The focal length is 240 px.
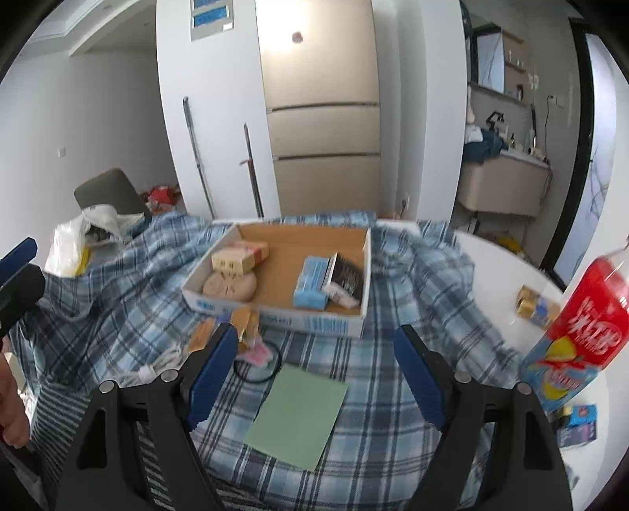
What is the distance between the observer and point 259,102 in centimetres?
131.2

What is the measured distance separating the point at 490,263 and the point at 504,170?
1.167m

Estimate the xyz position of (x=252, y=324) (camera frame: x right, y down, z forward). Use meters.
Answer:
(-0.064, 0.064, 0.242)

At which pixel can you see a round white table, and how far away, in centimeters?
(507,271), 33.8 centimeters

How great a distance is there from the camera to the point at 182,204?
2611 millimetres

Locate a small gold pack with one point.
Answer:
(537, 305)

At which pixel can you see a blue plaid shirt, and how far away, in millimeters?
(413,315), 282 millimeters

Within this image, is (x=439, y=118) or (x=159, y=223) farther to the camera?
(x=439, y=118)

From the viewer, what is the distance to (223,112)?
4.420 ft

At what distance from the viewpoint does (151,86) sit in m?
2.122

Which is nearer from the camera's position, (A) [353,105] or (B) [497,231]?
(A) [353,105]

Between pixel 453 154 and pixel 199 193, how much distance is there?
5.932 ft

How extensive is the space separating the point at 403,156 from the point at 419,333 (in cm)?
148.7

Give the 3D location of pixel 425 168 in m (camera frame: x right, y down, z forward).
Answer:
(0.601, -0.506, 1.137)

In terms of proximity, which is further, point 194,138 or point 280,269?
point 194,138

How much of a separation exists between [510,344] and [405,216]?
1.416 meters

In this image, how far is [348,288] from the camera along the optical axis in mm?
298

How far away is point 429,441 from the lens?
0.160 metres

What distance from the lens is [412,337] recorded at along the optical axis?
97 mm

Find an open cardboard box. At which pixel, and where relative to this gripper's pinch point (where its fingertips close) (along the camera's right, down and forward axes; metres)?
(275, 318), offset (-0.045, 0.029, 0.144)

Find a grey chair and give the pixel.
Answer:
(110, 192)

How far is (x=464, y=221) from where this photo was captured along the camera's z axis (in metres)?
1.699

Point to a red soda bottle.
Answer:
(582, 322)
